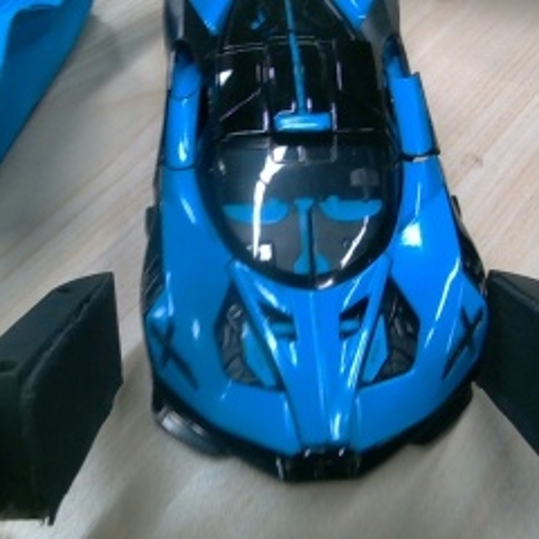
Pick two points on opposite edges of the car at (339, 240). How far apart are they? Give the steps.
True span: about 6.4 cm
Edges: (149, 240), (470, 240)
Span in the image = 470 - 149 = 321 px
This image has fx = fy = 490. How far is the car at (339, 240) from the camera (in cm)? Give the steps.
Distance from the camera = focal length * true span / span in the image = 490 * 6.4 / 321 = 9.8 cm
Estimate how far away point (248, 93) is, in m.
0.11
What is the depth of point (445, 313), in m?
0.09
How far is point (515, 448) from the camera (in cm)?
10.1
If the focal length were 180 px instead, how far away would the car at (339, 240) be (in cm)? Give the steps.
Distance from the camera = focal length * true span / span in the image = 180 * 6.4 / 321 = 3.6 cm
